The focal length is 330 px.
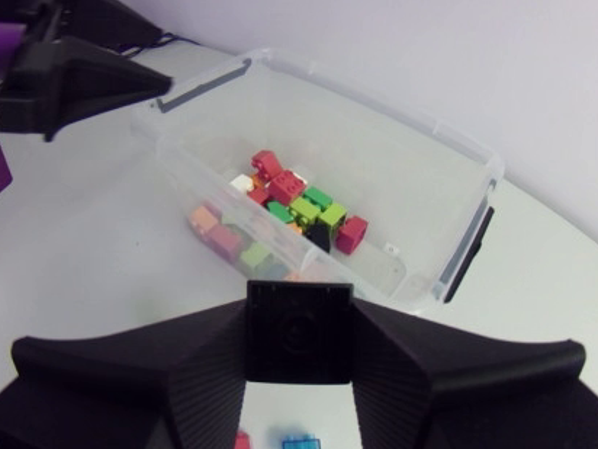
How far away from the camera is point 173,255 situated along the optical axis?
0.370 metres

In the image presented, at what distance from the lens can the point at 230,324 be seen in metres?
0.075

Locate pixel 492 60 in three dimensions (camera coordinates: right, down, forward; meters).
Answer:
(0.294, -0.248, 0.393)

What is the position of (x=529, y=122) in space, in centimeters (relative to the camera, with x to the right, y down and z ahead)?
(36.5, -16.0, 41.4)

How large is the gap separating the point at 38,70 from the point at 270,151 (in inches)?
11.63

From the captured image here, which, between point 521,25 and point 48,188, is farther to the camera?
point 48,188

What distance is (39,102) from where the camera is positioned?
0.379 ft

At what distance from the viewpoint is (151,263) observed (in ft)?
1.184

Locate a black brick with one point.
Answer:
(298,330)

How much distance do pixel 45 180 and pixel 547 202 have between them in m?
0.874

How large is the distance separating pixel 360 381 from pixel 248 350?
0.034 m

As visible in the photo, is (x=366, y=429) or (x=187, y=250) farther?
(x=187, y=250)

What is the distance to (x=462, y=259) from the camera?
0.187 m

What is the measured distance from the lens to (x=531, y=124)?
0.411 m

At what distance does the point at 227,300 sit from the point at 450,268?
238 mm

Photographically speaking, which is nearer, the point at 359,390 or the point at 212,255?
the point at 359,390

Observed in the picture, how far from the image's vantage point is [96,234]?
379mm

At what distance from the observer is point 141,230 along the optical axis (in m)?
0.388
